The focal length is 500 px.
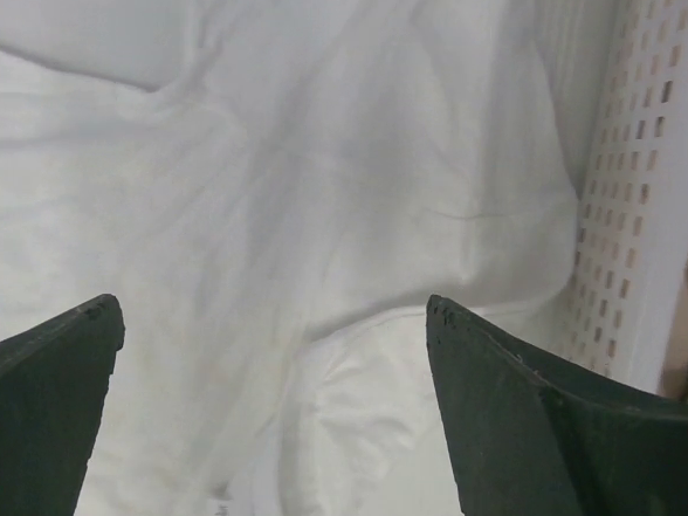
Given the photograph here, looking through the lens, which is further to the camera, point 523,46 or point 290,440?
point 290,440

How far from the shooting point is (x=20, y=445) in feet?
0.292

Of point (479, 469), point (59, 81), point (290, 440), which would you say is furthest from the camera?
point (290, 440)

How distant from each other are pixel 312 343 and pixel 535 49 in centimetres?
16.7

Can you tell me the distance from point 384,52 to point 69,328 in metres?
0.174

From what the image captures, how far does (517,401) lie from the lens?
0.298 ft

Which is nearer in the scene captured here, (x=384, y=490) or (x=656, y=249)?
(x=656, y=249)

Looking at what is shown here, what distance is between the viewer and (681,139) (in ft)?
0.485

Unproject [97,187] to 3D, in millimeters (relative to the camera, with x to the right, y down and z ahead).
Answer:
(-112, -32, 216)

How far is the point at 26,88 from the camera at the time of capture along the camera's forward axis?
0.665 ft

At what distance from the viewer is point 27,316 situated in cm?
22.3

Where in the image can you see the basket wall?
[633, 193]

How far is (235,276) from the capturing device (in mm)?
233

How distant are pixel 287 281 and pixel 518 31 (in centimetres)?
15.2

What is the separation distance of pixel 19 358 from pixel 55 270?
15.1 cm

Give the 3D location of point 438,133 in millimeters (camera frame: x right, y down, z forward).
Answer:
(42, -56, 232)

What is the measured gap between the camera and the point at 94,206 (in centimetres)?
21.7

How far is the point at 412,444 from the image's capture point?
0.264 metres
